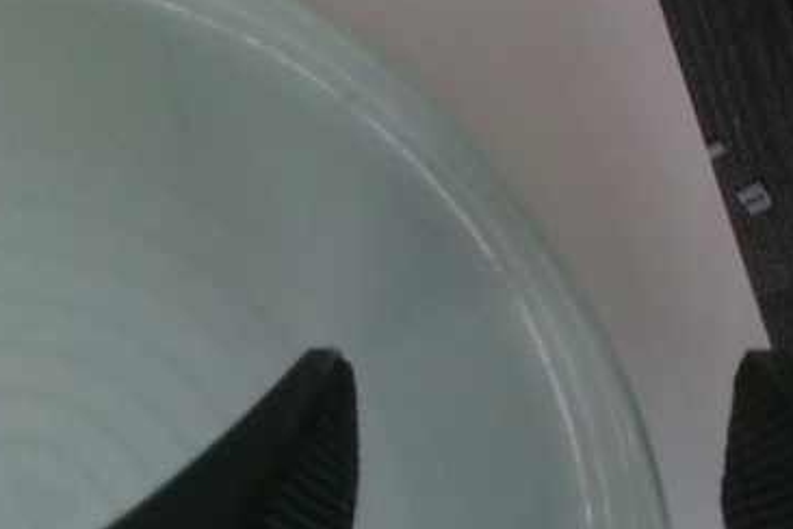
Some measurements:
### What lateral offset separates the mint green bowl at column 55, row 246 from the gripper's fingertips, in millimetres? Return JSON. Use signs: + is right.
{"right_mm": -69}

### What is the vertical displacement of the mint green bowl at column 55, row 246 from the gripper axis in the gripper's frame, in millimetres? Return JSON. Count down as positive.
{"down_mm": -10}

